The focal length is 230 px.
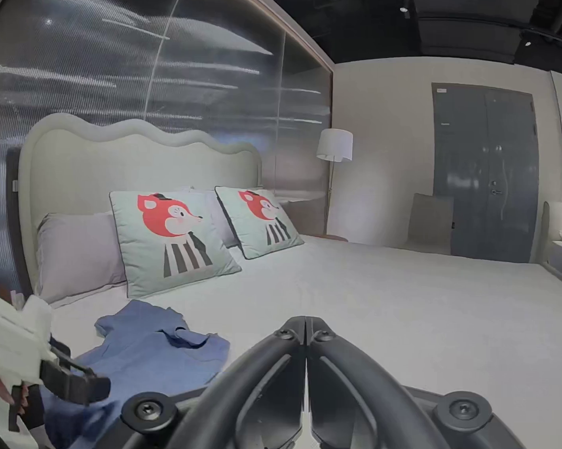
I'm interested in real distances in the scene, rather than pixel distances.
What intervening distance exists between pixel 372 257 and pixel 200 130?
4.089ft

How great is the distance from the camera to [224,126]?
145.2cm

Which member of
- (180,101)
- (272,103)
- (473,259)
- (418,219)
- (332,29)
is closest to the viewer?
(473,259)

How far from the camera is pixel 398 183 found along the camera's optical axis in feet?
8.04

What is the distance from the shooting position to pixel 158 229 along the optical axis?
2.254ft

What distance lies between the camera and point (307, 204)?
2.57m

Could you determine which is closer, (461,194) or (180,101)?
(180,101)

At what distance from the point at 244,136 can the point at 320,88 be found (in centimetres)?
164.3

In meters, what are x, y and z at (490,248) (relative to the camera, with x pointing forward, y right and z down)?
(1.870, 2.469, 0.298)

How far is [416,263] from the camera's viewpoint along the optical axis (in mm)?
906

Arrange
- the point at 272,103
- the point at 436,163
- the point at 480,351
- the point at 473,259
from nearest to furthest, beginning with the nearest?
1. the point at 480,351
2. the point at 473,259
3. the point at 272,103
4. the point at 436,163

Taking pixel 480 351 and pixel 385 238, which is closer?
pixel 480 351

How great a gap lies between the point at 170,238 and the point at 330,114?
2.87m

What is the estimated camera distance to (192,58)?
1.13 meters

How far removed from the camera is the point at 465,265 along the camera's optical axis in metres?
0.82

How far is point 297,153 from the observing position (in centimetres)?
229.1

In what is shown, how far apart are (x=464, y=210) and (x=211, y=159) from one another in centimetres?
267.9

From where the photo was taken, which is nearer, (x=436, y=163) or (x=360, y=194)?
(x=436, y=163)

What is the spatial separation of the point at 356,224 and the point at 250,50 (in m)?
2.30

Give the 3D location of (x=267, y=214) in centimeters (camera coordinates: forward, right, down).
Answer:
(116.5, -6.9, -5.4)

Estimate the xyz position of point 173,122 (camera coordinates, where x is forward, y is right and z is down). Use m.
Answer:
(1.130, -0.635, -0.578)

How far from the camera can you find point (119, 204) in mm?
670

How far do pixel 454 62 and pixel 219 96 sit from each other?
9.430ft
